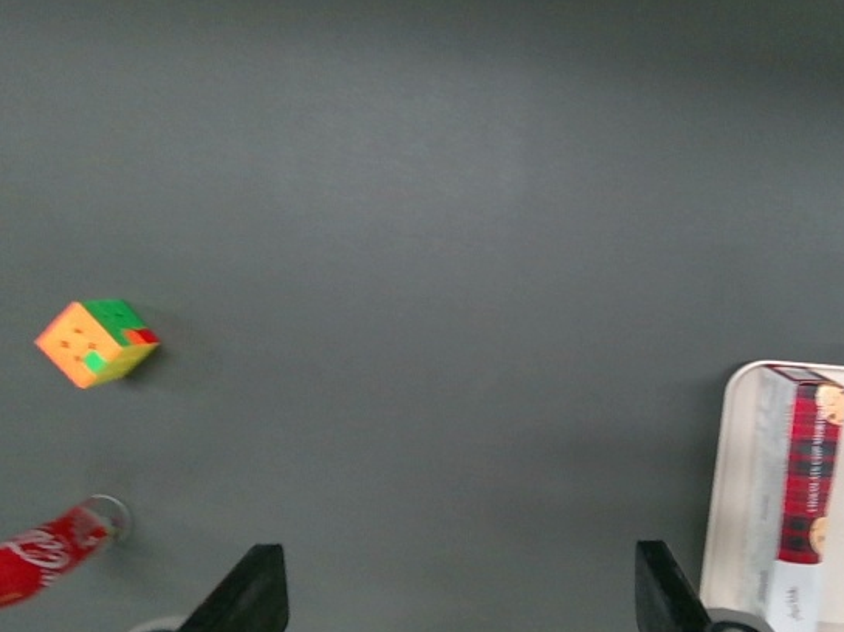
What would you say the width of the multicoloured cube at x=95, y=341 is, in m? 0.080
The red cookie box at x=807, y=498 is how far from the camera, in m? 0.467
